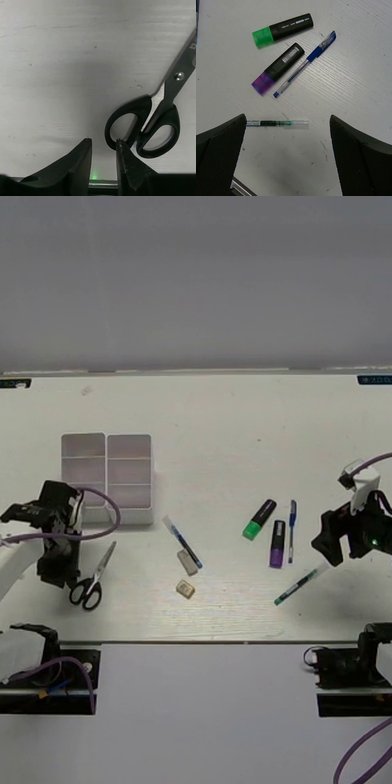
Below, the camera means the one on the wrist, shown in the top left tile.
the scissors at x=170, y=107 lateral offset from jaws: right: 53 mm
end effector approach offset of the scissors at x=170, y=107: 27 mm
